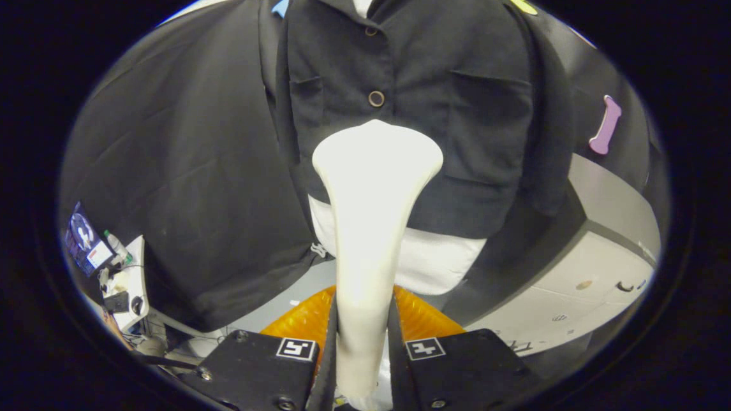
lens-to-dark short jacket seen at (424, 82) distance:
0.167 metres
the dark short jacket seen at (424, 82) to the spot at pixel (502, 205) straight line:
0.176 metres
distance from camera to the spot at pixel (418, 88):
0.175 metres
depth separation the spot at pixel (378, 100) to the spot at pixel (262, 181):
0.552 metres
spatial distance the spot at pixel (378, 100) to the spot at pixel (418, 88):
0.048 metres
